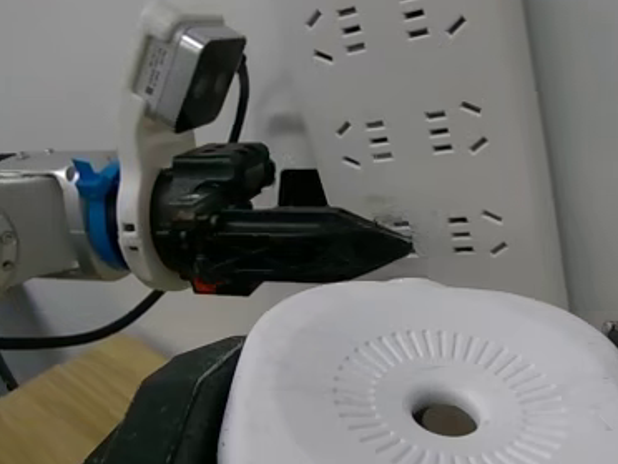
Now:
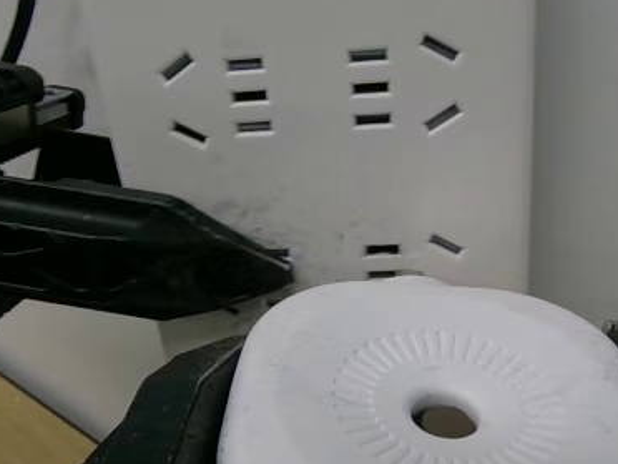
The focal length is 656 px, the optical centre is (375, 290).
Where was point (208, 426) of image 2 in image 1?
on the gripper
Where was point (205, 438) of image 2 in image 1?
on the gripper
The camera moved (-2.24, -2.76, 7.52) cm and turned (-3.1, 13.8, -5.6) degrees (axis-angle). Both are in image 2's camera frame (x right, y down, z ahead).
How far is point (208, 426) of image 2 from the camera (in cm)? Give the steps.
In image 1: it moves with the camera, so can't triangulate
Depth ≈ 7.7 cm
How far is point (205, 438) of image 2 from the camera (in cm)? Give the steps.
In image 1: it moves with the camera, so can't triangulate
Depth ≈ 7.5 cm
